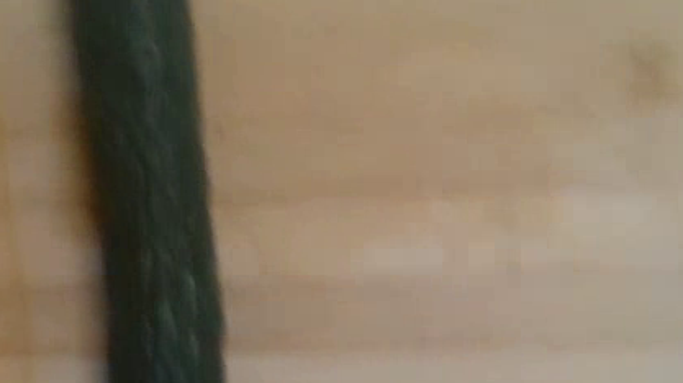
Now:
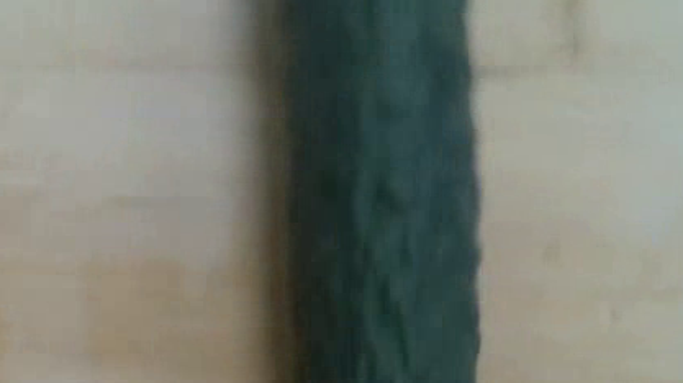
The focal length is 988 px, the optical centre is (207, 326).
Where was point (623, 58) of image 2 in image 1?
out of view
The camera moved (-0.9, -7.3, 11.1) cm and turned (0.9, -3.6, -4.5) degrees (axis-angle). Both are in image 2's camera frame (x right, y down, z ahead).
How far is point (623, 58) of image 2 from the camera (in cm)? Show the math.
Match in image 1: out of view, so can't triangulate
Depth by eye ≈ 21.4 cm
